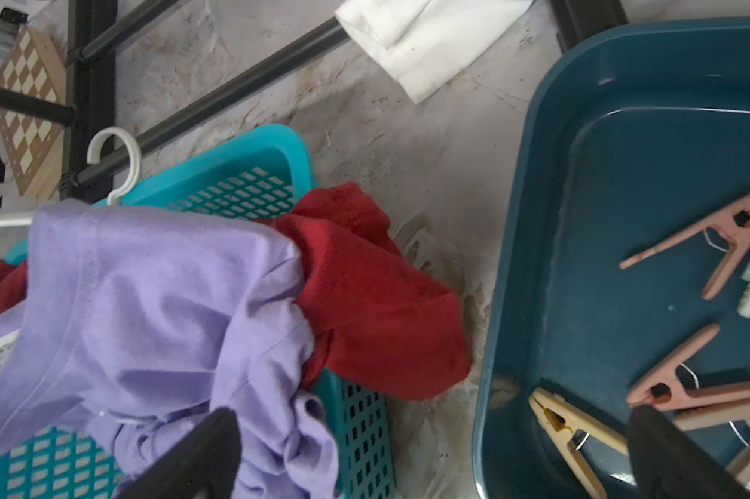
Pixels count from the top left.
[request] Move the jaws to point at the dark blue tray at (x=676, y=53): how far each way?
[reply] right: 12 centimeters, up: 6 centimeters
[request] How far ahead along the tool axis is the red garment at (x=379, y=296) from the TCP?
[reply] about 8 centimeters
[request] How far the fingers are from the salmon clothespin?
[reply] about 17 centimeters
[request] Which direction, left or right, aligns the end effector with the red garment?
[reply] left
